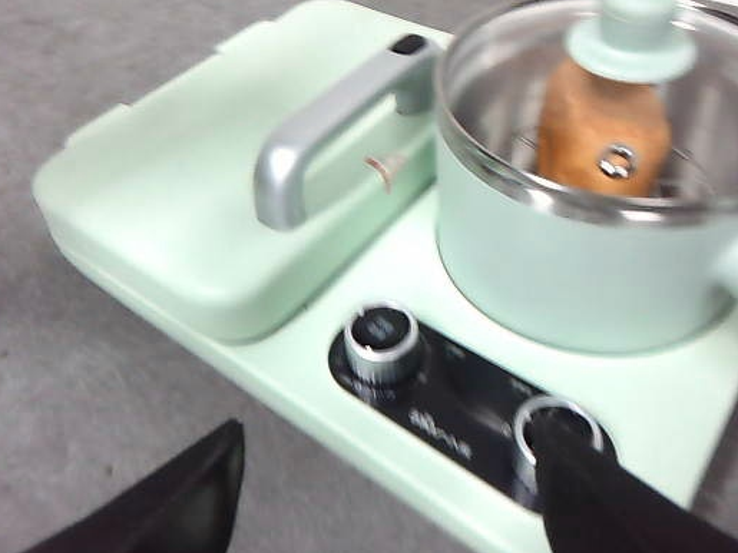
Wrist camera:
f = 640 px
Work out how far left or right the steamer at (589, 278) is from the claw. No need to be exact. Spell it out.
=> Three inches right
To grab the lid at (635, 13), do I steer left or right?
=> Right
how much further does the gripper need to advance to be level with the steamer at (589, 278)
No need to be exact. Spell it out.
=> Five inches
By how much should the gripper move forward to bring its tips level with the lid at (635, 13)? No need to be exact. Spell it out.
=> Six inches
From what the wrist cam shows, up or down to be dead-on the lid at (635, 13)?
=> Up
